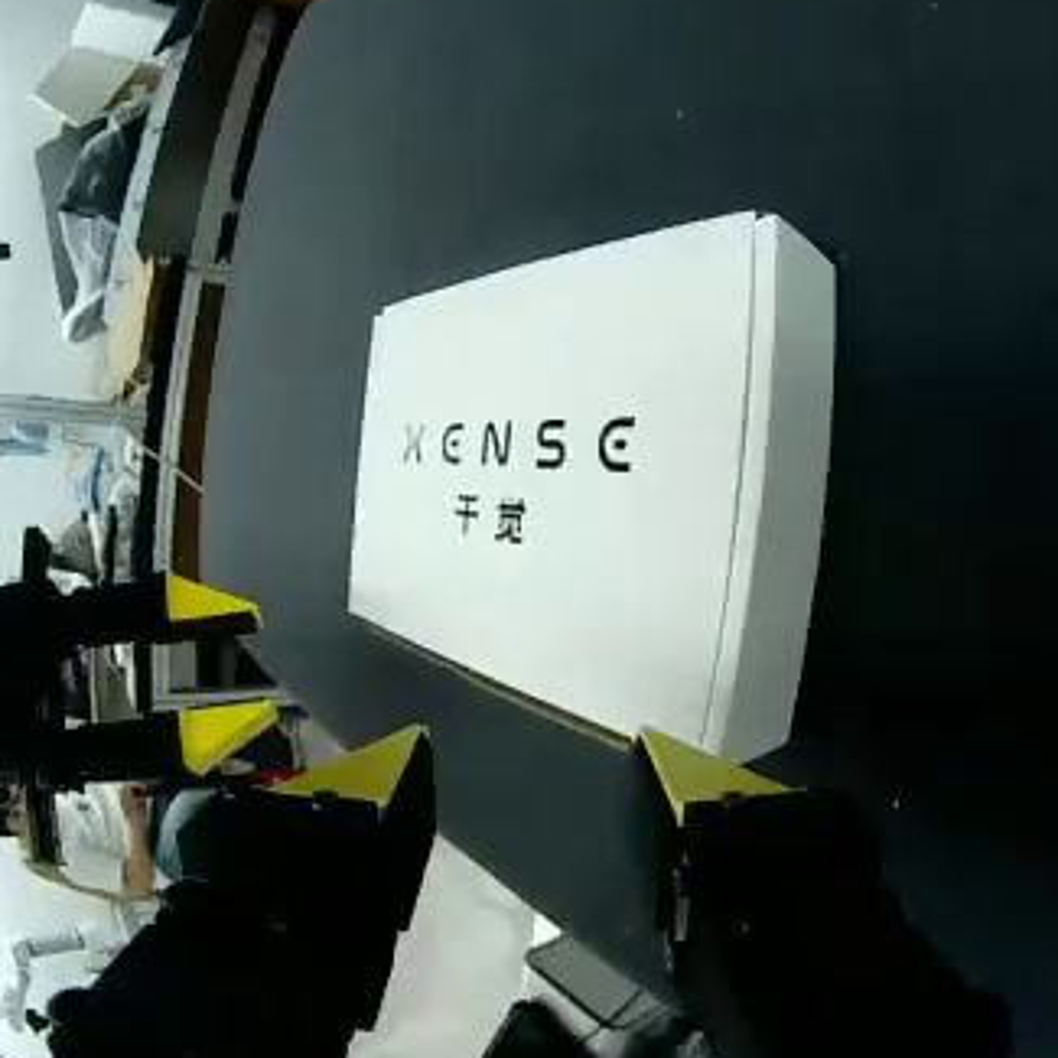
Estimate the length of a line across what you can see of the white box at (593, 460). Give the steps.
Actual size: about 14.3 cm
Edge pixels: (568, 714), (615, 244)
Size in pixels = sqrt((615 - 568)^2 + (714 - 244)^2) = 472 px
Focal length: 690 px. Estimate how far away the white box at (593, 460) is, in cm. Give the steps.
Depth = focal length * actual size / size in pixels = 690 * 14.3 / 472 = 20.9 cm
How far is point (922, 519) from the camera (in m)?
0.159
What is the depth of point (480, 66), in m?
0.344
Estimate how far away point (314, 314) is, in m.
0.491
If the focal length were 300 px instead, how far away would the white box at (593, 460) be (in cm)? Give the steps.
Depth = focal length * actual size / size in pixels = 300 * 14.3 / 472 = 9.1 cm
